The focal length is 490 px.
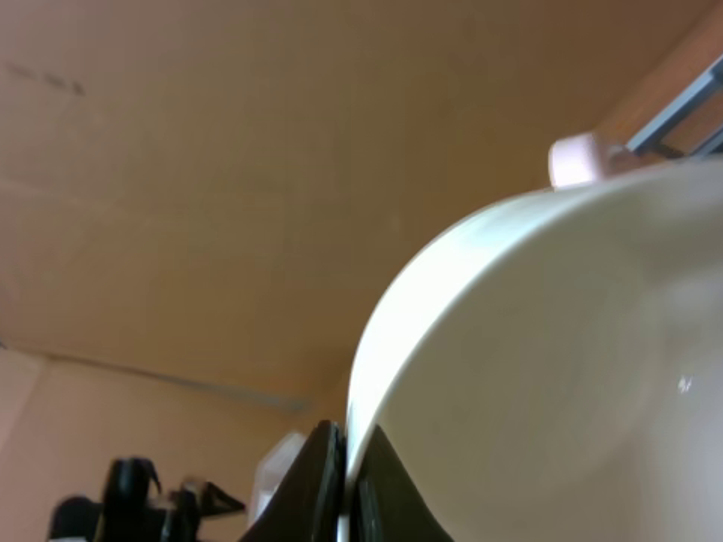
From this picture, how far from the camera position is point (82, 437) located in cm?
114.4

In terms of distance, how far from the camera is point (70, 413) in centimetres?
115.6

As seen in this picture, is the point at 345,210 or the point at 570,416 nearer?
the point at 570,416

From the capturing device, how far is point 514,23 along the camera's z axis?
44.0 cm

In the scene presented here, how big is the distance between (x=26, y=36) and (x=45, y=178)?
21.9 centimetres

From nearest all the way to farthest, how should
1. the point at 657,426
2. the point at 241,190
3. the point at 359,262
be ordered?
the point at 657,426 → the point at 241,190 → the point at 359,262

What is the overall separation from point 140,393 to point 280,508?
132.1 centimetres

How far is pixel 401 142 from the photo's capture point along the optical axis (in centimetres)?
56.0

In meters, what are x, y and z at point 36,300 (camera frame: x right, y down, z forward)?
(-0.629, 0.057, 0.923)

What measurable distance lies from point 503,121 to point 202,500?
2.310ft

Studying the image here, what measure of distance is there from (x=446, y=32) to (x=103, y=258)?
63.9cm

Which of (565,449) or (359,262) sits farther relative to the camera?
(359,262)

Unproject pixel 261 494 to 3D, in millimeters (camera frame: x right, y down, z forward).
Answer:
(-235, 524, 1138)

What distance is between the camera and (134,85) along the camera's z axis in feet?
1.679

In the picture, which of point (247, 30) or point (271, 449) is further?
point (271, 449)

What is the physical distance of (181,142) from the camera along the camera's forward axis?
574 millimetres

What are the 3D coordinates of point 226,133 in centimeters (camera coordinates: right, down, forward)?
(-15.6, -15.9, 55.9)

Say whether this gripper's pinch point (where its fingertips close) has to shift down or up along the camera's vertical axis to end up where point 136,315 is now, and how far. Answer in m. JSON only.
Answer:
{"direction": "down", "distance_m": 0.053}

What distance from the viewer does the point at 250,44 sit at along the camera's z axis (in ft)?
1.536

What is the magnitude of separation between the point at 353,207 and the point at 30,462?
3.306 feet

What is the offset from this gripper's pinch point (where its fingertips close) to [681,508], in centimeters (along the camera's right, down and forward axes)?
(8.4, 2.6, 3.0)

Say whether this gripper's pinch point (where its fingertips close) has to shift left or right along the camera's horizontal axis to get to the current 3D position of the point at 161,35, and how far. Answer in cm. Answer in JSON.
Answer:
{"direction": "left", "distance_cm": 19.0}

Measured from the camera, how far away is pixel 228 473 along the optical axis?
1222 mm

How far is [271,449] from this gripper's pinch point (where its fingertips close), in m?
1.298

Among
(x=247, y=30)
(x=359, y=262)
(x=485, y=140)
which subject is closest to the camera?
(x=247, y=30)

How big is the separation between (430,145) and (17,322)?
96.0cm

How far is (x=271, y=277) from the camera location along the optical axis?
80.9cm
